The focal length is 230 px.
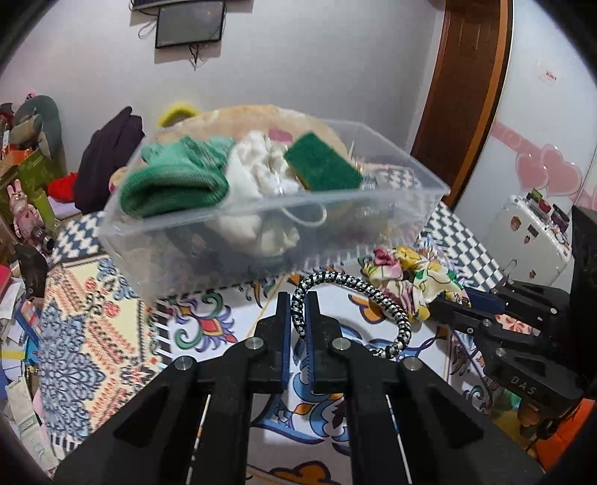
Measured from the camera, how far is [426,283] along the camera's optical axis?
0.491ft

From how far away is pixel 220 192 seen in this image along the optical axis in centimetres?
10.4

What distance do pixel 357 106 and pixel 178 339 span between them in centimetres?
198.7

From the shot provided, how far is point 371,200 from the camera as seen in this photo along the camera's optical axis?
141 millimetres

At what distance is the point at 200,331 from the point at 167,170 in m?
0.103

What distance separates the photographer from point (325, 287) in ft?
0.569

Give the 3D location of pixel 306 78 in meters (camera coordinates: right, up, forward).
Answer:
(0.055, 1.141, 1.321)

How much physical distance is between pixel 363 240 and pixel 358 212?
0.039 metres

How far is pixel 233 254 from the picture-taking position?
13.7 cm

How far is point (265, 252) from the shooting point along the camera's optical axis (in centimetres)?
14.7

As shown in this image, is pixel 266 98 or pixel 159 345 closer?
pixel 159 345

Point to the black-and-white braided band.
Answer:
(377, 294)

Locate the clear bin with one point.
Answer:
[261, 208]

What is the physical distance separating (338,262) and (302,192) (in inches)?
2.61

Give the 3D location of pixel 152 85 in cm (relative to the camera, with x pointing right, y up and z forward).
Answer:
(-89.3, 94.3, 93.4)

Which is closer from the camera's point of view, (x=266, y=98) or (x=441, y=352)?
(x=441, y=352)

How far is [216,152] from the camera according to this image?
0.151 metres

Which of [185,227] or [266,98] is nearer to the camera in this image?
[185,227]

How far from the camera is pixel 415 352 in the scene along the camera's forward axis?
5.45 inches
